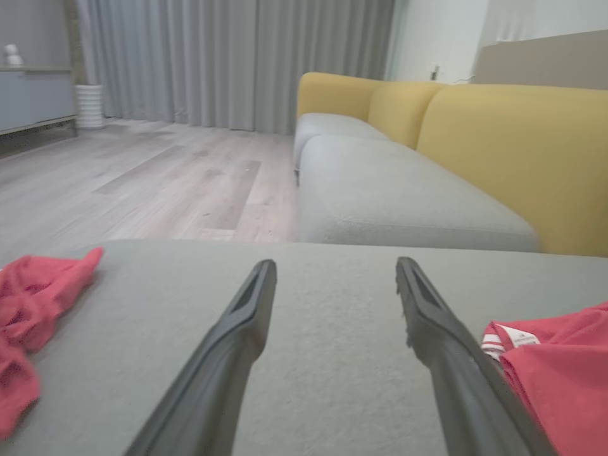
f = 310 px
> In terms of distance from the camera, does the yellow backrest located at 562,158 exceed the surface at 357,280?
yep
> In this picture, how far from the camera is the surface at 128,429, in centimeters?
The camera is 20.5 centimeters from the surface at 128,429.
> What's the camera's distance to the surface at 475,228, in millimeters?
About 679 millimeters from the camera.
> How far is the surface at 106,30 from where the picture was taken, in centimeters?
The camera is 332.6 centimeters from the surface at 106,30.
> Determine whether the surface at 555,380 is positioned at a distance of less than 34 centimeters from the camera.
yep
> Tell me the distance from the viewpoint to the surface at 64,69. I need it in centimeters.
Approximately 241.7 centimeters.
